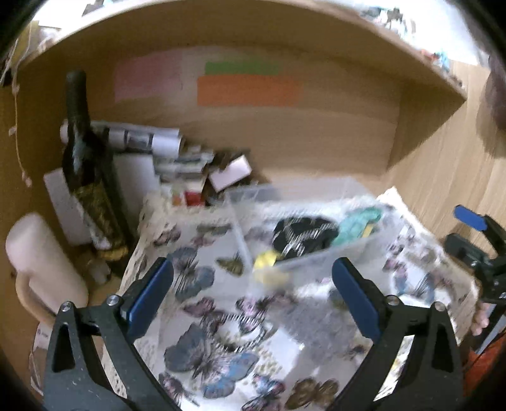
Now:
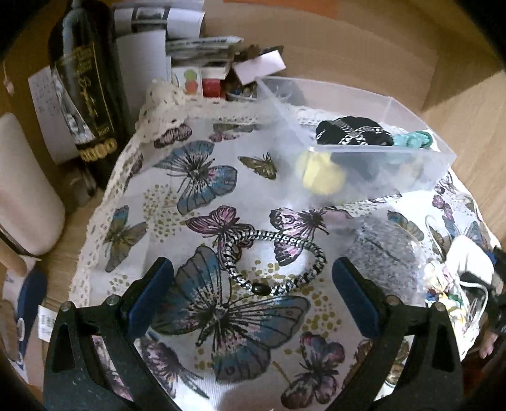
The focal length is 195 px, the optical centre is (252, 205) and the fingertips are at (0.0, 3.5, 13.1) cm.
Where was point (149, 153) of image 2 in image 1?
[151, 253]
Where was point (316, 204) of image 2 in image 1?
[269, 293]
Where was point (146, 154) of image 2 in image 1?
[149, 254]
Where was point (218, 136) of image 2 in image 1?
[200, 240]
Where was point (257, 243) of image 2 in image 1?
[228, 321]
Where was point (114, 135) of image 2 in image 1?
[125, 243]
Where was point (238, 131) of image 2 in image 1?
[215, 234]
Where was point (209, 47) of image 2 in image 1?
[186, 169]
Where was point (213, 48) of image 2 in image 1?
[190, 170]
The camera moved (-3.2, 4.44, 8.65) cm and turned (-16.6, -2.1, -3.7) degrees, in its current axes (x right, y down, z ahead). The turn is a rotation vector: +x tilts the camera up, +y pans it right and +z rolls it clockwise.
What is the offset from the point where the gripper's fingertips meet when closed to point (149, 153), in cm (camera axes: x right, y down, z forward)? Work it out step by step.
In image 1: (151, 253)
Lens distortion: too large to triangulate
Depth ≈ 19.8 cm
Right of the camera ≈ -12.0 cm
Down from the camera ≈ -6.0 cm
From the fingertips = (right, down, depth) − fingertips = (-12.0, -6.0, 19.8) − (0.0, 3.5, 13.1) = (-12.0, -9.5, 6.7) cm
Between the fingers? no
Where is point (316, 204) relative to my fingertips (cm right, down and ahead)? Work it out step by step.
In image 1: (269, 293)
Lens distortion: small
Corrected for the turn = (269, 293) rotated by (16.6, 2.1, 3.7) degrees = (271, 233)
Shift in x = 271 − 316 = -45 px
Pixels from centre = 271 − 252 = 19 px
Depth = (focal length × move right − pixels from centre × move ahead) / shift = (195 × (-3.2) − 19 × 8.65) / (-45) = (-624 − 164.35) / (-45) = -788.35 / (-45) = 17.5 cm
Right of the camera ≈ 5.9 cm
Down from the camera ≈ 0.0 cm
From the fingertips = (right, down, depth) − fingertips = (5.9, 0.0, 17.5) − (0.0, 3.5, 13.1) = (5.9, -3.5, 4.4) cm
Between the fingers? no
